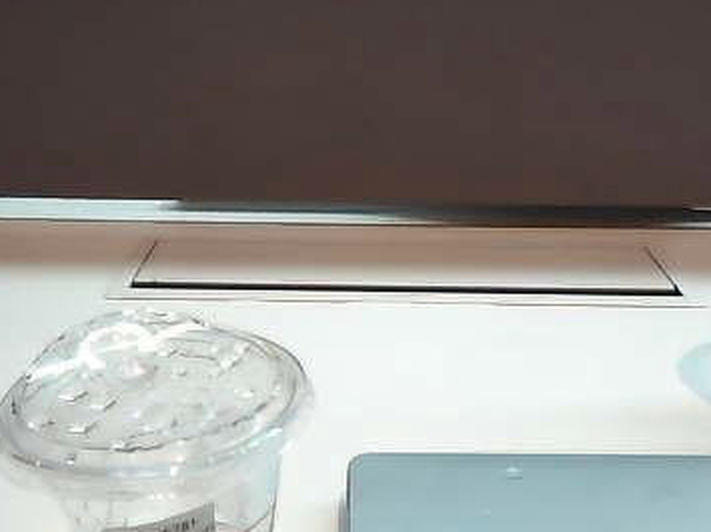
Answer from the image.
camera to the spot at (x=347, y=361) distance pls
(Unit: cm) Its depth is about 52.7 cm.
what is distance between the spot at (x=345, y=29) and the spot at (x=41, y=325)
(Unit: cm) 30.5 cm
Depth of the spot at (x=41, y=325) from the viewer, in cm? Somewhere near 56.8 cm.
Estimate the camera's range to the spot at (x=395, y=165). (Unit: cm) I'd say 72.7 cm.
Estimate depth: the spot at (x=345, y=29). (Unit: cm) Looks like 68.1 cm.
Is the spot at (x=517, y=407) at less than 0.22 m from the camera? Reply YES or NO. NO
